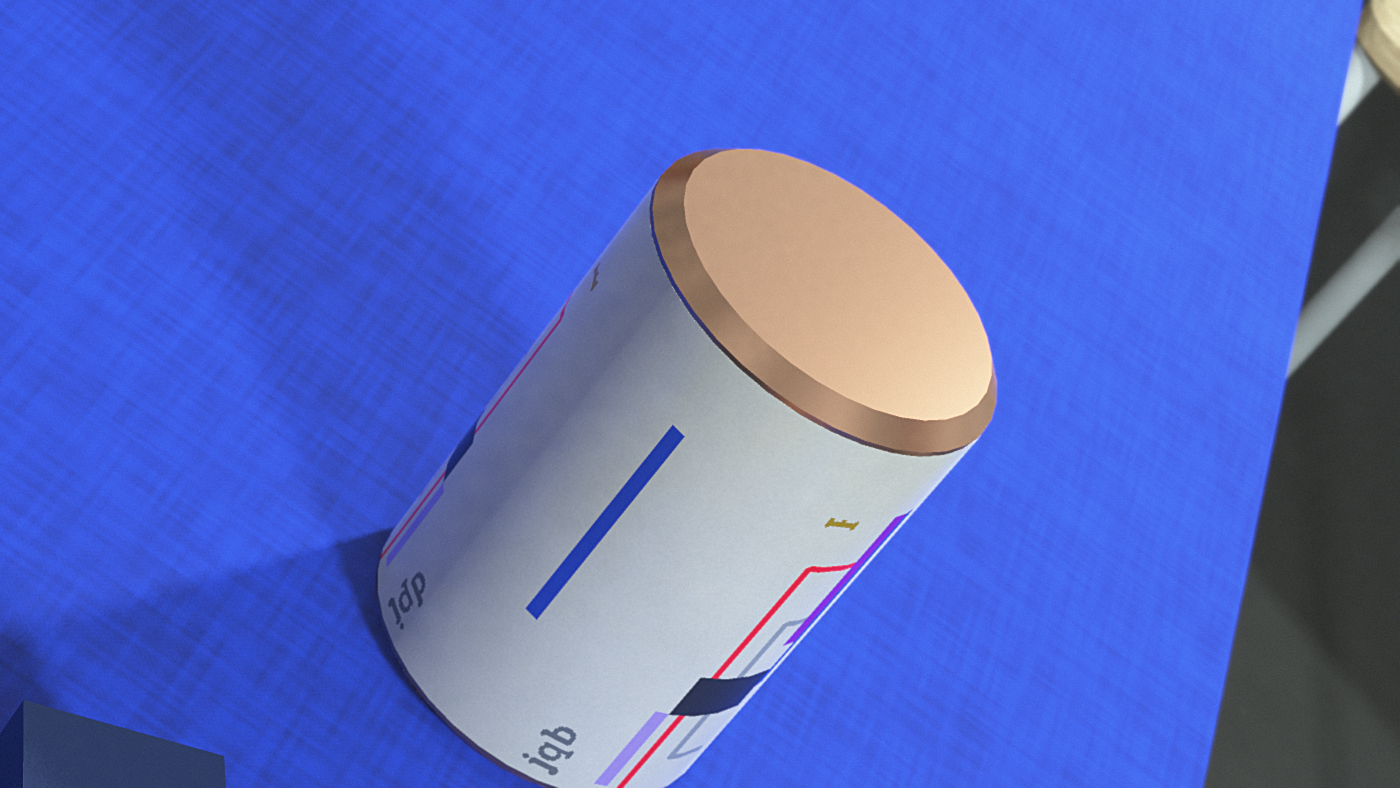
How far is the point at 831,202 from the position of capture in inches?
24.41

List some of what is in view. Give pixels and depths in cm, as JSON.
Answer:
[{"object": "can", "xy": [684, 472], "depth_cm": 58.6}]

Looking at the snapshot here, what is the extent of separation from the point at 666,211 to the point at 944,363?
58 millimetres

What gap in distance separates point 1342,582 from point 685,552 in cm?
206.6

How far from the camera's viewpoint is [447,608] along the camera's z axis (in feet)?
2.043

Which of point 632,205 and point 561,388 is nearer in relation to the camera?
point 561,388

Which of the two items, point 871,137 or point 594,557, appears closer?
point 594,557

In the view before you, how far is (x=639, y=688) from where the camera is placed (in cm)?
61.5

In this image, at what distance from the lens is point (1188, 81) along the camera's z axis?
40.20 inches

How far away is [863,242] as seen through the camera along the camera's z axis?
0.616 m

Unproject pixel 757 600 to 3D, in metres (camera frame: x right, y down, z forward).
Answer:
(0.010, 0.037, 0.604)

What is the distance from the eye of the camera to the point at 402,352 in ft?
2.320

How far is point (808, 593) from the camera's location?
0.608 metres

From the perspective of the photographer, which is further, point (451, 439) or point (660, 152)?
point (660, 152)

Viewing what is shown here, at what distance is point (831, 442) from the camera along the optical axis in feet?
1.896

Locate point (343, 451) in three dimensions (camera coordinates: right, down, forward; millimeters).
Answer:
(-71, 12, 674)

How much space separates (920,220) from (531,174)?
130 mm

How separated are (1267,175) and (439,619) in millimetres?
452
